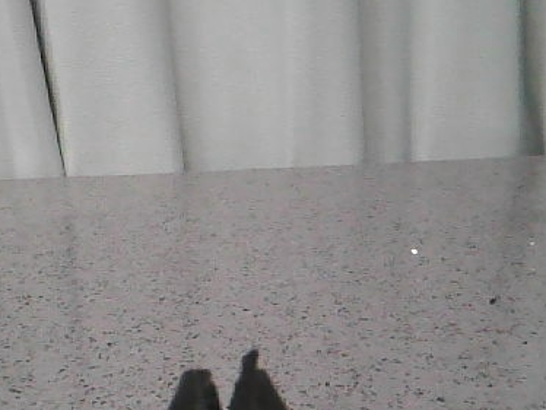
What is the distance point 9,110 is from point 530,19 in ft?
1.473

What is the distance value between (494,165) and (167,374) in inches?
15.55

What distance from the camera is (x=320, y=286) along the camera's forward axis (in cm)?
40.2

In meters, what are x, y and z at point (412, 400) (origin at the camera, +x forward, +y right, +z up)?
(0.296, 0.056, -0.079)

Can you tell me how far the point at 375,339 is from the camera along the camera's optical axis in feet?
1.131

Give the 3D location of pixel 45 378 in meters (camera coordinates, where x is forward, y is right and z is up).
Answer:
(0.316, -0.102, -0.078)

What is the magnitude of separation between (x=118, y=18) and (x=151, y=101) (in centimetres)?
7.2

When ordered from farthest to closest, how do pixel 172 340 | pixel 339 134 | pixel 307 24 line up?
pixel 339 134 > pixel 307 24 > pixel 172 340

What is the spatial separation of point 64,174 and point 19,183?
0.039m

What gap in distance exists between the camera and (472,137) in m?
0.639

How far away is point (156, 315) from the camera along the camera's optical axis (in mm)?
372

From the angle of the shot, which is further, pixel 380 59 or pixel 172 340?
pixel 380 59

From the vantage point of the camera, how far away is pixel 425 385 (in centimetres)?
30.6

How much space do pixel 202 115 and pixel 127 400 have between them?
383 mm

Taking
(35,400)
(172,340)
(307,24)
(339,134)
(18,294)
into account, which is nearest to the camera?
(35,400)

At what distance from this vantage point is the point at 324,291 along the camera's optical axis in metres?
0.396

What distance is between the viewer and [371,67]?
0.633 m

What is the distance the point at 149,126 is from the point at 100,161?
2.14 inches

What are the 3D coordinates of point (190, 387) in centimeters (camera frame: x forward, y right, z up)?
(10.3, -1.2, -2.6)

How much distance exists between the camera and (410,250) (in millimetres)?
449

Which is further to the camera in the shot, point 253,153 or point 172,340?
point 253,153

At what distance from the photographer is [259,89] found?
2.060ft

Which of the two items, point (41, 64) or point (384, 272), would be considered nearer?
point (384, 272)
